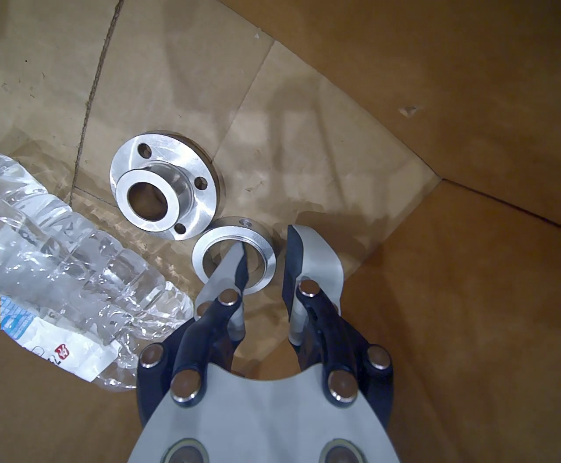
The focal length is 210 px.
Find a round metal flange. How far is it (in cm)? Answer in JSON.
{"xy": [162, 179], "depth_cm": 9.5}
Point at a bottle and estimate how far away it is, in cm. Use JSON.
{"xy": [59, 264], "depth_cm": 9.5}
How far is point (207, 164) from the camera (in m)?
0.106
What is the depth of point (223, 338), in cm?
7.4
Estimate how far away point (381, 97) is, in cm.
8.1
